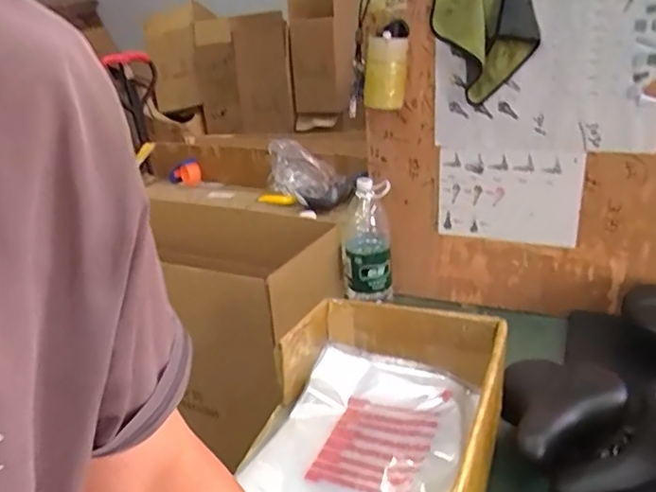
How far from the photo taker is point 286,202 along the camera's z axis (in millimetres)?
1751

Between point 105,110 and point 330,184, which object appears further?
point 330,184

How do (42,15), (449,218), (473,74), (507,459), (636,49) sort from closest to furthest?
1. (42,15)
2. (507,459)
3. (636,49)
4. (473,74)
5. (449,218)

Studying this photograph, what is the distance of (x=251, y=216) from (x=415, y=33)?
59.4 centimetres

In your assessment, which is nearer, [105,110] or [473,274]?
[105,110]

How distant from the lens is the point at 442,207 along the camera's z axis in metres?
1.278

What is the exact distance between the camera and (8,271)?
0.237 meters

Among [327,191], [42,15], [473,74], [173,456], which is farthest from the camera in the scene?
[327,191]

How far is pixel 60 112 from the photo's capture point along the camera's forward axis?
0.247m

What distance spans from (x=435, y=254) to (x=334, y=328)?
426 mm

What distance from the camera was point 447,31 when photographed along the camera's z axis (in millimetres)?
1122

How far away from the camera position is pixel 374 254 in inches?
48.63

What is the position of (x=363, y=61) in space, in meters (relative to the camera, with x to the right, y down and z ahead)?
(0.072, -0.380, 1.187)

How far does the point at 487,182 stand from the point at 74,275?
1.044 m

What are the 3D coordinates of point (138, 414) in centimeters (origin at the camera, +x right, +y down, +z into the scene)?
(-11.4, 10.2, 34.8)

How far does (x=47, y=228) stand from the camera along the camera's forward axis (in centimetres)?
24.9

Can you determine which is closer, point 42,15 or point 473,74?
point 42,15

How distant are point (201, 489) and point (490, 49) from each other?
943 millimetres

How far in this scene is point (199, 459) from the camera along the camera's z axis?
1.392 ft

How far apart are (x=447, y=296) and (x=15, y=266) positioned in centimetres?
116.3

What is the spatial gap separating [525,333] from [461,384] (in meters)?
0.350

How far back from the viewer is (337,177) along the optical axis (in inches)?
71.28

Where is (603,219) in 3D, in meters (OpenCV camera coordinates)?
(0.543, -0.051, 1.139)
